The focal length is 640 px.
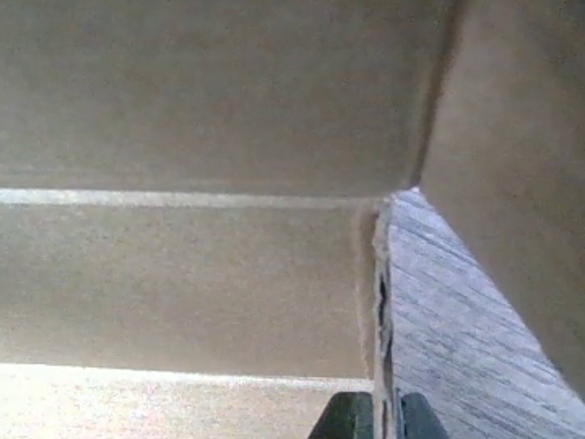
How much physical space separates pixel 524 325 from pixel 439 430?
0.392ft

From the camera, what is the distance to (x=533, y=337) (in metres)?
0.18

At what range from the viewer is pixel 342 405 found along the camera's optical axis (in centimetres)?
8.7

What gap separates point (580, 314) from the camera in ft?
0.60

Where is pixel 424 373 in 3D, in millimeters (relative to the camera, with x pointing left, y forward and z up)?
(-39, 182, -45)

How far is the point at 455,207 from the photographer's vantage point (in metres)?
0.20

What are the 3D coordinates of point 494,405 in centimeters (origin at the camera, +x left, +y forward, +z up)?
(-5.7, 17.5, -5.3)

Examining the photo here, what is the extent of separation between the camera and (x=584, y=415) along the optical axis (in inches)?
6.73

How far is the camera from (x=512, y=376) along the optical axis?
17.9 cm

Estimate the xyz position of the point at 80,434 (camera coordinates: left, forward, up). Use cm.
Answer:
(5.7, 18.1, -5.8)

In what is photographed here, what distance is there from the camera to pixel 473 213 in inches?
7.83

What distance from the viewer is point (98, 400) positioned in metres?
0.18

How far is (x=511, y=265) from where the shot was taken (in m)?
0.20
